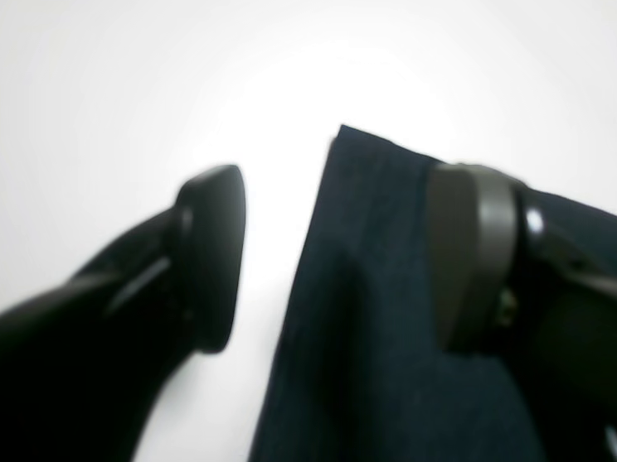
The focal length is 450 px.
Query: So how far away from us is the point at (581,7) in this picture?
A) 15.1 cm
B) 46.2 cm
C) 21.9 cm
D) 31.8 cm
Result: C)
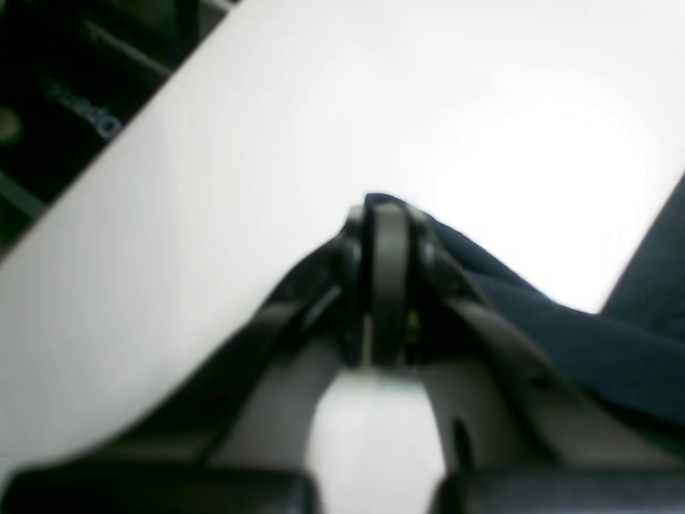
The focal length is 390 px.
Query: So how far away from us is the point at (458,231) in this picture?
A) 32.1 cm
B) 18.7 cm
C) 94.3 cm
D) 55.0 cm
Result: B)
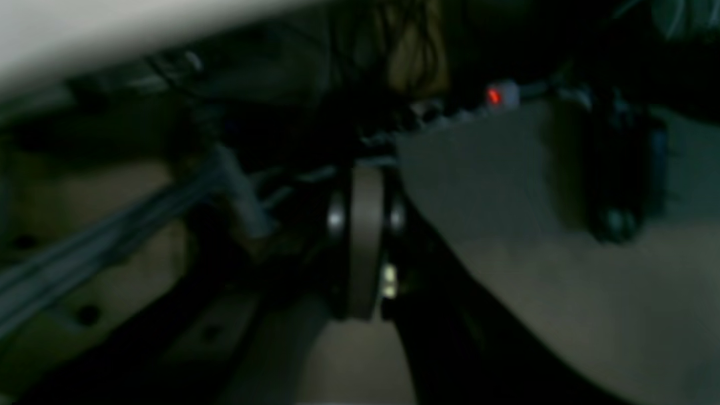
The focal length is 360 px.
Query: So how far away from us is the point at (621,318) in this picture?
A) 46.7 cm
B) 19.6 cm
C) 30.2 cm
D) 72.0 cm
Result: B)
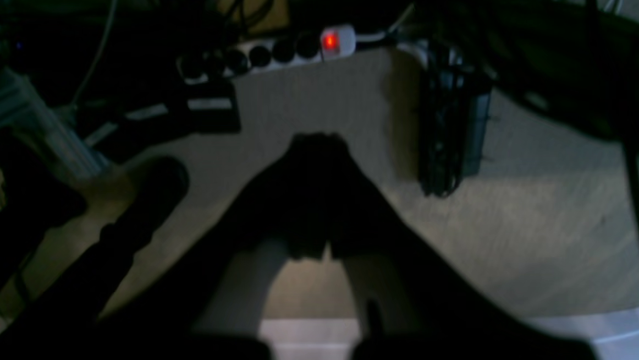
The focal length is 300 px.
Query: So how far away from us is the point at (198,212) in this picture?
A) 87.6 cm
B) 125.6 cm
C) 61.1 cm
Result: A)
